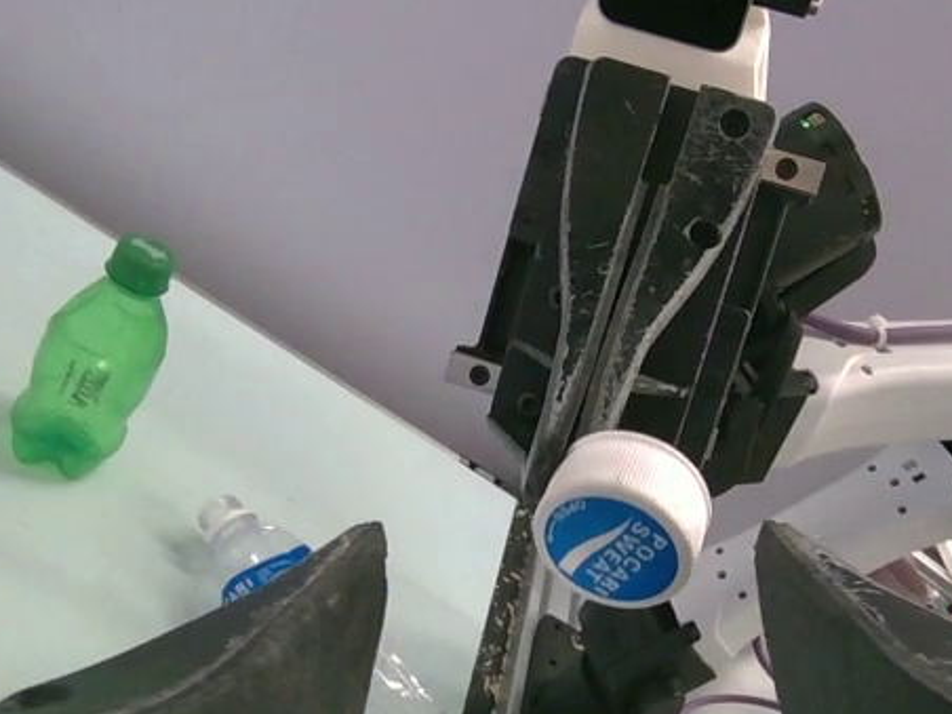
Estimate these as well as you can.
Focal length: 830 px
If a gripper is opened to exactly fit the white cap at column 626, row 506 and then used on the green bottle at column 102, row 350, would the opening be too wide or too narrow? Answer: too narrow
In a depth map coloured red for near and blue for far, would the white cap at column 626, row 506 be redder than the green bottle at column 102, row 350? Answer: yes
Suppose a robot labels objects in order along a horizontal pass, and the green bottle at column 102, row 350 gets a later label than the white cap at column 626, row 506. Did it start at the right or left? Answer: right
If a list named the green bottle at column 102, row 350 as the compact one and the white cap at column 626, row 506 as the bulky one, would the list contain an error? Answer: yes
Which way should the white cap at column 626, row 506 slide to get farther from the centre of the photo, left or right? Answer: right
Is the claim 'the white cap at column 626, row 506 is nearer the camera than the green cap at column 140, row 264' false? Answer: no
